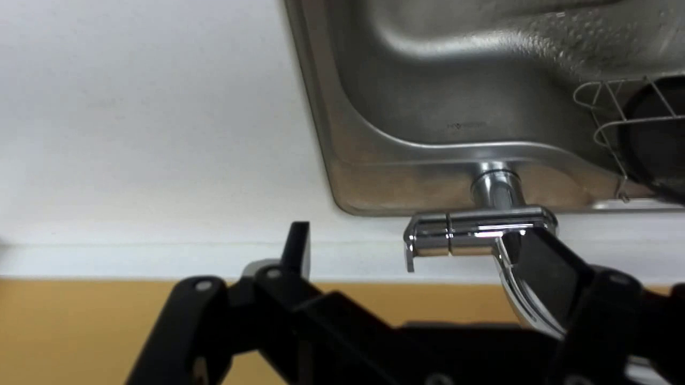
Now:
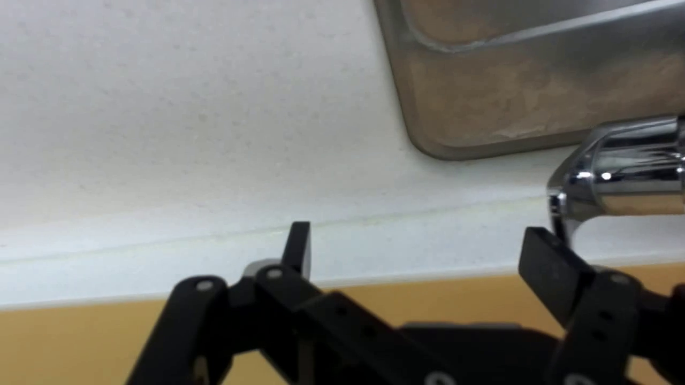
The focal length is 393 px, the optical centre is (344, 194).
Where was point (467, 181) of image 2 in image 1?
[365, 228]
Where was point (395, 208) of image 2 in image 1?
[324, 239]
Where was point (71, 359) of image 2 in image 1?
[95, 313]
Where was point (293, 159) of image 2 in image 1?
[267, 203]
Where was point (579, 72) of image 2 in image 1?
[417, 182]
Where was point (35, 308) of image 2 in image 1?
[66, 277]
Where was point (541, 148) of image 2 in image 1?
[404, 216]
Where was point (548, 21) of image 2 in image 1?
[400, 159]
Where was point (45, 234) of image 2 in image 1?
[87, 227]
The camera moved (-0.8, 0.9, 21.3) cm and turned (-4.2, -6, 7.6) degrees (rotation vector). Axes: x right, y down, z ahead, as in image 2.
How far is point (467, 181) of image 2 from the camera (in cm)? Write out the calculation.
In image 1: (365, 228)
Lens distortion: small
Without the rotation = (365, 228) rotated by (4.2, 6, -7.6) degrees = (409, 194)
Shift in x = 409 - 467 = -58 px
Pixels from centre = 409 - 344 = 65 px
Depth = (focal length * move right - pixels from centre * move ahead) / shift = (393 * (-0.8) - 65 * 21.3) / (-58) = (-314.4 - 1384.5) / (-58) = -1698.9 / (-58) = 29.3 cm
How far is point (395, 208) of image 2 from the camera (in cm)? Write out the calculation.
In image 1: (324, 239)
Lens distortion: small
Without the rotation = (324, 239) rotated by (4.2, 6, -7.6) degrees = (369, 210)
Shift in x = 369 - 395 = -26 px
Pixels from centre = 369 - 344 = 25 px
Depth = (focal length * move right - pixels from centre * move ahead) / shift = (393 * (-0.8) - 25 * 21.3) / (-26) = (-314.4 - 532.5) / (-26) = -846.9 / (-26) = 32.6 cm
